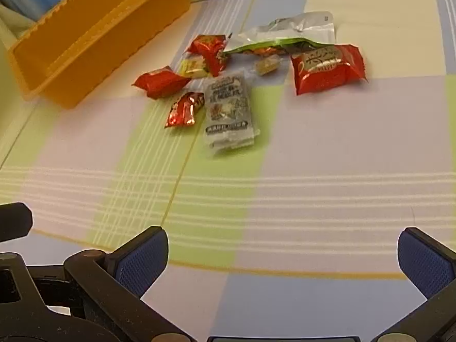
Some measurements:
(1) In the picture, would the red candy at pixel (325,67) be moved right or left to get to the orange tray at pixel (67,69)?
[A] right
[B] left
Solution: B
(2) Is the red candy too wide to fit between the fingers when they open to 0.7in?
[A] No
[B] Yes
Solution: B
